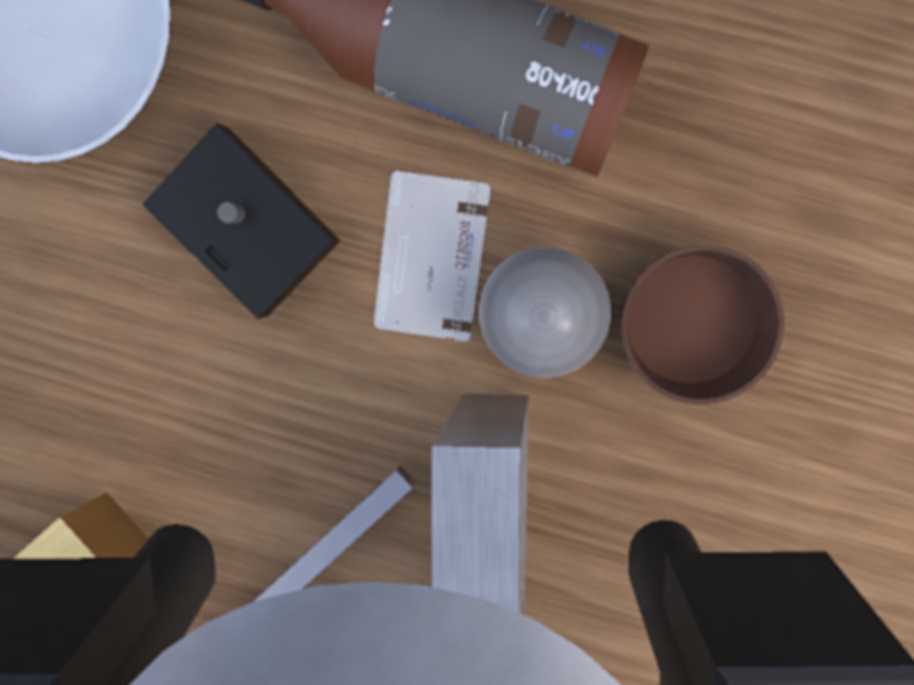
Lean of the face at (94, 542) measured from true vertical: 1°
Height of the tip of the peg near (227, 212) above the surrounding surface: 1.2 cm
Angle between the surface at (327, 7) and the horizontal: 32°
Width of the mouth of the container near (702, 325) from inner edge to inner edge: 7.5 cm
